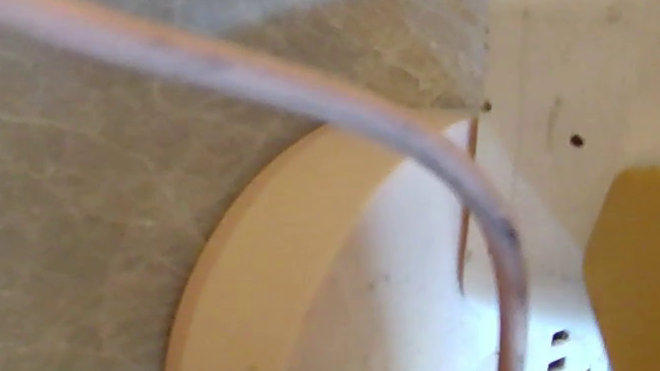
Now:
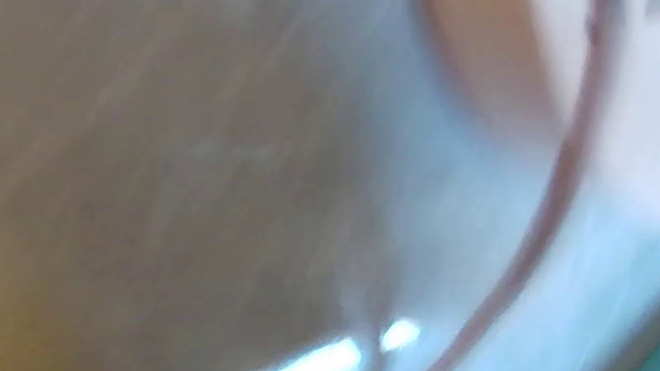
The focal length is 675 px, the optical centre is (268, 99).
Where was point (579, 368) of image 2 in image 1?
out of view
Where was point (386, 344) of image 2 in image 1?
out of view
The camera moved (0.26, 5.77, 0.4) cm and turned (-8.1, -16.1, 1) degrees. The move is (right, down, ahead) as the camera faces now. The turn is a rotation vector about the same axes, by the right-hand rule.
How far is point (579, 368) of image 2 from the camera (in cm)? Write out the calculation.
In image 1: out of view, so can't triangulate
Estimated depth ~ 13.4 cm
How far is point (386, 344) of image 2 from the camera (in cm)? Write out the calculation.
In image 1: out of view, so can't triangulate
Estimated depth ~ 11.4 cm
